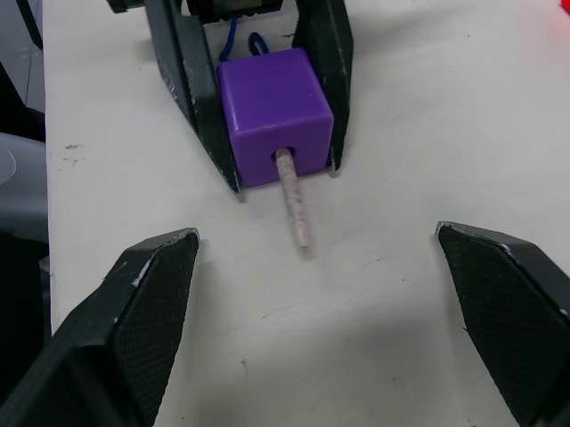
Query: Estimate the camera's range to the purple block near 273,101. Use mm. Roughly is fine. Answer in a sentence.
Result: The camera is 102 mm from the purple block near 273,101.
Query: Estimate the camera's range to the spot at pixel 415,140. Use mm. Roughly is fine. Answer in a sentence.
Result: The camera is 127 mm from the spot at pixel 415,140.
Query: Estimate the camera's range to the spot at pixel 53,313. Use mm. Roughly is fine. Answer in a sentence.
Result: The camera is 102 mm from the spot at pixel 53,313.
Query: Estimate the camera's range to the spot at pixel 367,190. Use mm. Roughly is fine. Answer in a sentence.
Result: The camera is 118 mm from the spot at pixel 367,190.
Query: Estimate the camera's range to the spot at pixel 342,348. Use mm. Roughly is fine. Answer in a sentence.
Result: The camera is 98 mm from the spot at pixel 342,348.
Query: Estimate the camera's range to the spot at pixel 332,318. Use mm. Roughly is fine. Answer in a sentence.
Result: The camera is 101 mm from the spot at pixel 332,318.
